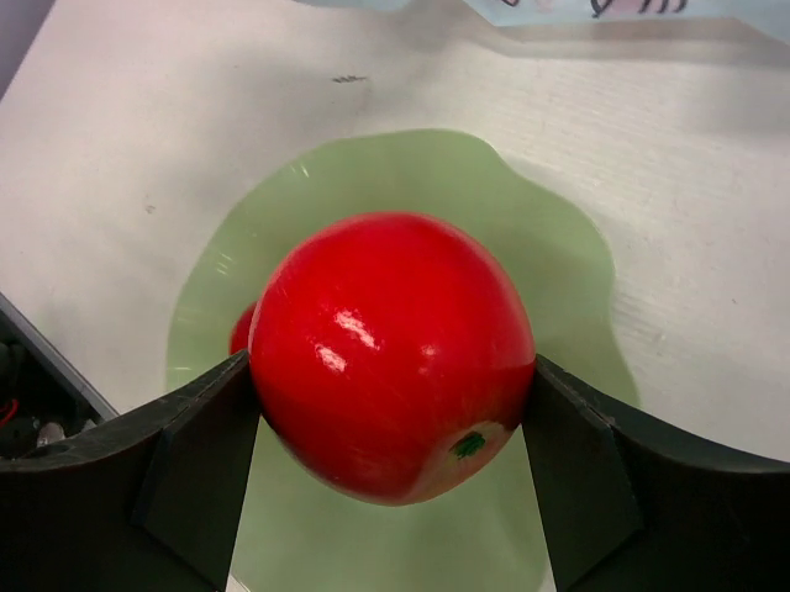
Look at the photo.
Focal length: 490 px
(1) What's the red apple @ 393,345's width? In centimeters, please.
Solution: 7.1 centimetres
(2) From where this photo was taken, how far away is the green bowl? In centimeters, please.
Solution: 24.9 centimetres
